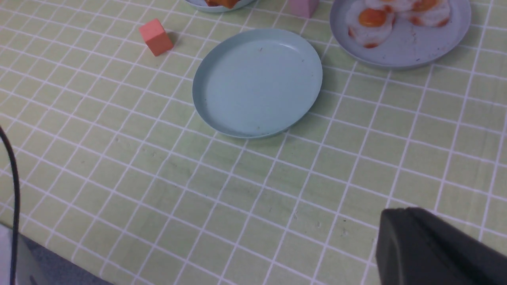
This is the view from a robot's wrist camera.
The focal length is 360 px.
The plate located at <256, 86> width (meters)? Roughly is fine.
0.19
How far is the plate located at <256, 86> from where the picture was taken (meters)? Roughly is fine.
0.52
